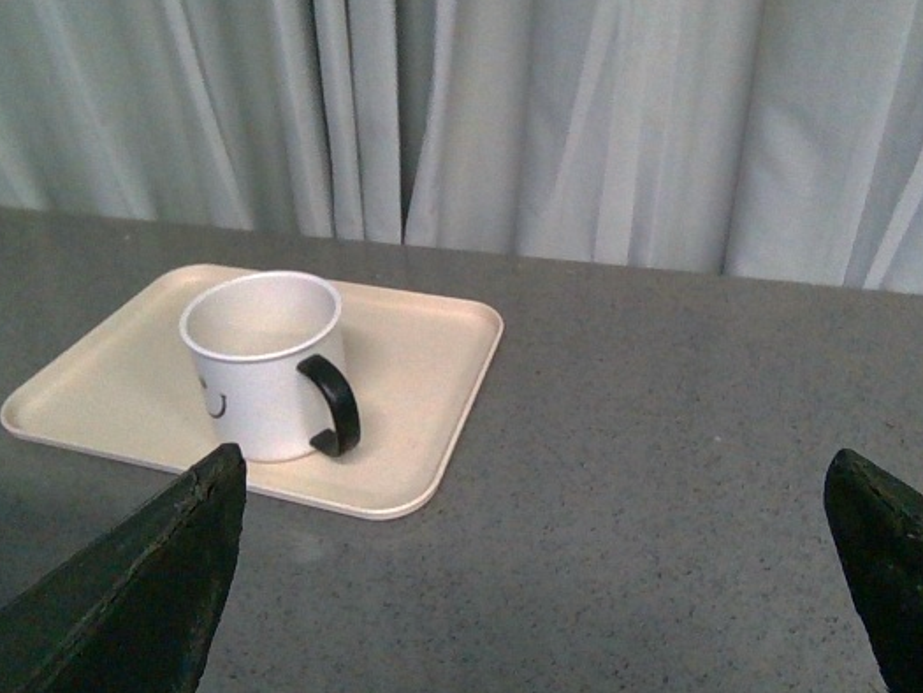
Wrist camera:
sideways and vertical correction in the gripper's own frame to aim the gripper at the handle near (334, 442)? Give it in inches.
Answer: It's 3.8 in to the left and 8.5 in down.
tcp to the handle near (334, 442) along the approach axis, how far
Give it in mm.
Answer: Around 256 mm to go.
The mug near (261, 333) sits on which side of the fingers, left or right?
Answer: I'm going with left.
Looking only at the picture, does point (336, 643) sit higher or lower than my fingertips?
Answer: Point (336, 643) is lower in the picture.
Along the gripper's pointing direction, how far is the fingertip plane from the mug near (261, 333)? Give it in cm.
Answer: 33.5 cm.
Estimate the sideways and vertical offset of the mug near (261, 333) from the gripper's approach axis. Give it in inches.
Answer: The in-plane displacement from the gripper axis to the mug near (261, 333) amounts to 6.3 in to the left and 7.3 in down.
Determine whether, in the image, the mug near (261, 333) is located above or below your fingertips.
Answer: In the image, the mug near (261, 333) is above the fingertips.
